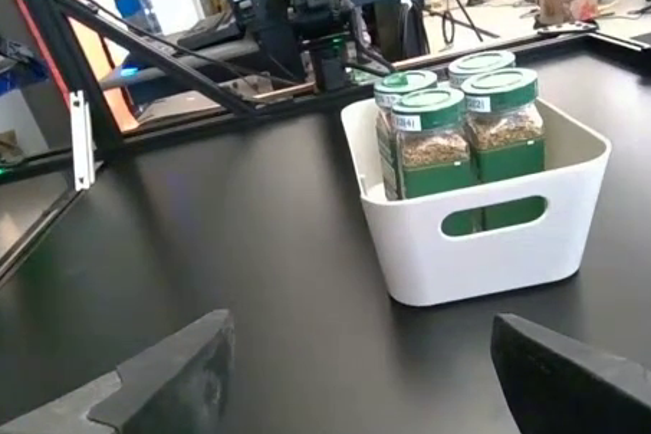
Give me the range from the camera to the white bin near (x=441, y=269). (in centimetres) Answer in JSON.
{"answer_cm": 28.1}
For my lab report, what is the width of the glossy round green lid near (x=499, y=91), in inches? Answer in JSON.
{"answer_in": 1.6}
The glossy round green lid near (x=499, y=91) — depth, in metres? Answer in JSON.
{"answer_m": 0.273}
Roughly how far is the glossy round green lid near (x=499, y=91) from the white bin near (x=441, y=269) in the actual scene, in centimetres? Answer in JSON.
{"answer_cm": 11.0}
